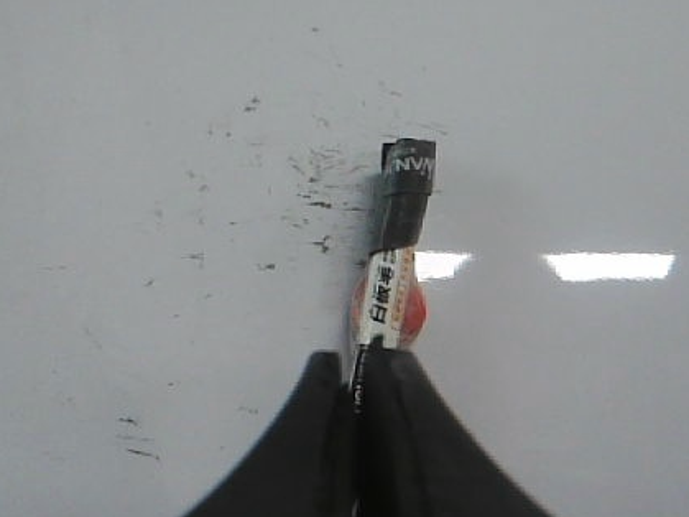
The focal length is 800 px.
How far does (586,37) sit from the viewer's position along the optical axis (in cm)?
33.4

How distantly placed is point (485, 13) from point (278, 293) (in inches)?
5.73

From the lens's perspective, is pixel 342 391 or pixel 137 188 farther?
pixel 137 188

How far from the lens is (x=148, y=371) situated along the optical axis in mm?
326

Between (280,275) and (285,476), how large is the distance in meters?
0.244

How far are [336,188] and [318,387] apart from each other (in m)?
0.220

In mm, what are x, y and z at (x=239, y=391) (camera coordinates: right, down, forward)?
(-42, 53, 326)

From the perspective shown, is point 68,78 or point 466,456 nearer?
point 466,456

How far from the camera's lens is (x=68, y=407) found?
32.5 centimetres

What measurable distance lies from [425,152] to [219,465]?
0.482 ft

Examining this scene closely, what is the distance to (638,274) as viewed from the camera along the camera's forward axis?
33.2 centimetres

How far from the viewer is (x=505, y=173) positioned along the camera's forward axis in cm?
33.2

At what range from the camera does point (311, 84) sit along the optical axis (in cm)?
33.3

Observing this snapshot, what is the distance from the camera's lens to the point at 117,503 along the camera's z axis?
0.323 meters

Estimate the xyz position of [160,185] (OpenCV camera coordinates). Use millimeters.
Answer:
(-75, -30, 330)

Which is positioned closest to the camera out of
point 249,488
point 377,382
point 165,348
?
point 249,488

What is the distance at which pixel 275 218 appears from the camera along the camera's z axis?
329 millimetres

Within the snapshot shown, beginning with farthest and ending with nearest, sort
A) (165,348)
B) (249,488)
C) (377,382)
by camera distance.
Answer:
(165,348), (377,382), (249,488)

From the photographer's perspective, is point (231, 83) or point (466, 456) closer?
point (466, 456)

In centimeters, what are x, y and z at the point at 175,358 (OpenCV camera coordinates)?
(-6.8, 4.0, 32.6)

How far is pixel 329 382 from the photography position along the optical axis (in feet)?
0.381

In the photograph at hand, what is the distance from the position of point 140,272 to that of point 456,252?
12.8cm
